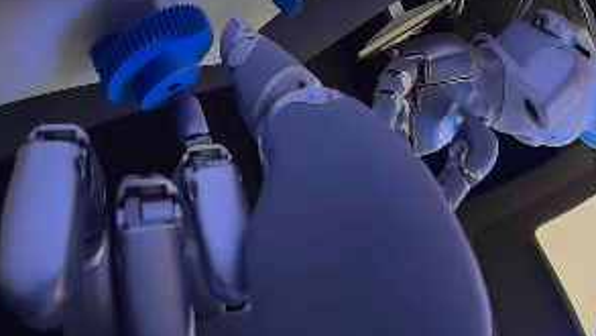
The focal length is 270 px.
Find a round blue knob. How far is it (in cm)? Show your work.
Location: (157, 58)
Endpoints: (103, 85), (213, 32)
Size in the image = sqrt((213 - 103)^2 + (85 - 32)^2) = 122 px
Physical size ≈ 5.3 cm
Depth = focal length * physical size / size in the image = 270 * 5.3 / 122 = 11.7 cm
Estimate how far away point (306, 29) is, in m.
0.355
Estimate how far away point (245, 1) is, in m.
0.186
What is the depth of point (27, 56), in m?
0.094
